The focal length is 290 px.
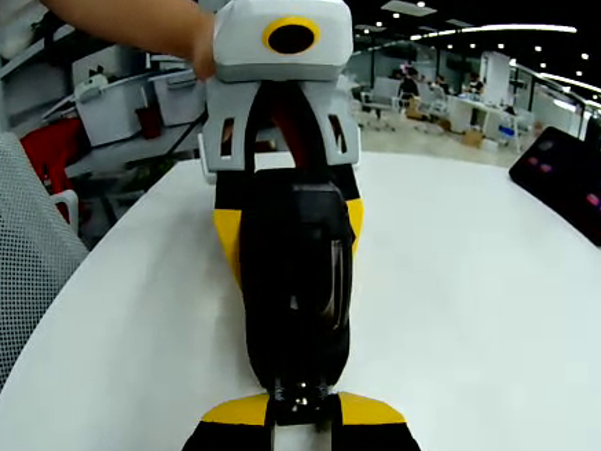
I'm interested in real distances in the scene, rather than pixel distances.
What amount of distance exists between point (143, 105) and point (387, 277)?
4.223 feet

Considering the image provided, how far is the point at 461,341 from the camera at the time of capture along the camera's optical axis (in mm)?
153

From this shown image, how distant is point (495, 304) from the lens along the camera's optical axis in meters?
0.177

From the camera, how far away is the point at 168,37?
0.208 m

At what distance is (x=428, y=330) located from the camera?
0.163 m

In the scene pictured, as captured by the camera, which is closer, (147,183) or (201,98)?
(201,98)

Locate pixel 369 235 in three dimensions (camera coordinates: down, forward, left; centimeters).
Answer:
(0.9, 26.2, -6.3)

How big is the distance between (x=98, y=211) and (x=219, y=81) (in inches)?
58.62

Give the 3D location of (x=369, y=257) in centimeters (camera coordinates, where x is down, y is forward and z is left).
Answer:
(2.6, 23.2, -5.6)

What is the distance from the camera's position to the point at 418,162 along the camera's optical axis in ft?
1.544

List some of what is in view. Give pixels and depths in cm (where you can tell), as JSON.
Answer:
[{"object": "case", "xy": [297, 264], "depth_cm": 10.9}, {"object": "dark screen", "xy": [582, 182]}, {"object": "hook", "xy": [300, 400], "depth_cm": 10.3}]

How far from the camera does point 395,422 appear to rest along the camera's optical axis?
0.074 metres

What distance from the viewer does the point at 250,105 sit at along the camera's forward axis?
16.7 centimetres

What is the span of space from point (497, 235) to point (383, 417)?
0.266 metres

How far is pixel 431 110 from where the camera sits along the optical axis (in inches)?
171.62

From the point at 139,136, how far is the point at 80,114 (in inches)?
13.38

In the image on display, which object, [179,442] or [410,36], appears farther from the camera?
[410,36]
